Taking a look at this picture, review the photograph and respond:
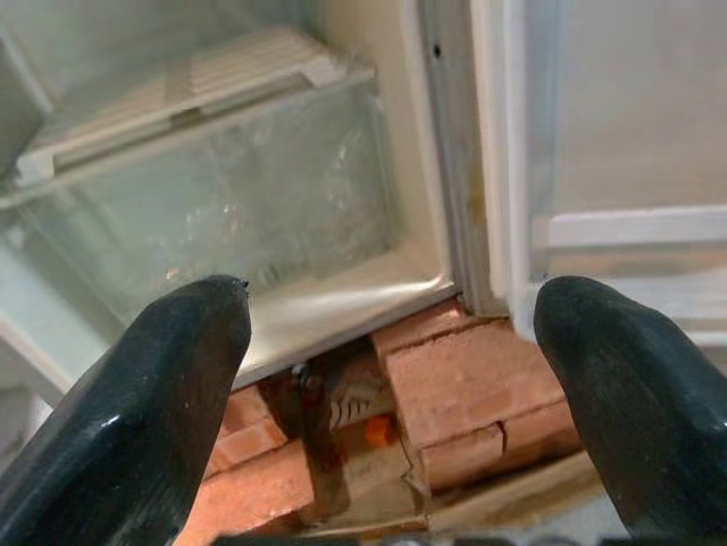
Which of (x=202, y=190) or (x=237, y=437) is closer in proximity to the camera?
(x=202, y=190)

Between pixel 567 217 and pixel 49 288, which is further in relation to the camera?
pixel 49 288

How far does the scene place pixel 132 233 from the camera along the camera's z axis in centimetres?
46.3

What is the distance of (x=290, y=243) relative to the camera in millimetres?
537

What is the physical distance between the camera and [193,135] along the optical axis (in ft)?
1.395

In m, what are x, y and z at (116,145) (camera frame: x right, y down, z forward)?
(-0.225, -0.116, 0.413)

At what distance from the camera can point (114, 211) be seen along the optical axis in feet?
1.453

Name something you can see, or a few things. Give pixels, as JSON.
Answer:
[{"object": "glass-fronted crisper drawer", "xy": [215, 215]}]

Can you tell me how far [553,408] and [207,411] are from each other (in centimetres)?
50.3

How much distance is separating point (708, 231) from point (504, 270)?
136 millimetres

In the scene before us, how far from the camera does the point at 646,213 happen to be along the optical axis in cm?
31.1

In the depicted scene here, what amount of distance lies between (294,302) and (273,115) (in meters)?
0.214

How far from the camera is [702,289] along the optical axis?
0.333 meters

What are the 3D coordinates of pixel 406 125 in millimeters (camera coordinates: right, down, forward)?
(37, -140, 436)

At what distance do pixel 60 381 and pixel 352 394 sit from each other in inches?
15.65

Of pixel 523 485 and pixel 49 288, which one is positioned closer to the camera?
pixel 49 288

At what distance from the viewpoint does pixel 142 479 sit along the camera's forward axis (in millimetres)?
61

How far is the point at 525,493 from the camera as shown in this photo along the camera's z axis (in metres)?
0.530
